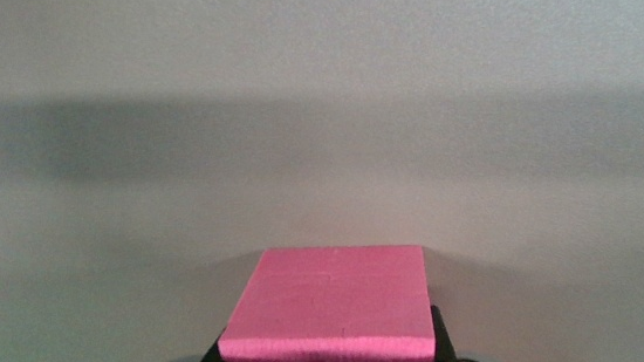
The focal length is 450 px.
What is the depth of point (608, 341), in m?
0.184
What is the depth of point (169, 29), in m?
0.156
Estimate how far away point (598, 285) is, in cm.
17.7
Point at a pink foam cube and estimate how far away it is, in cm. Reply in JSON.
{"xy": [327, 342], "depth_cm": 11.6}
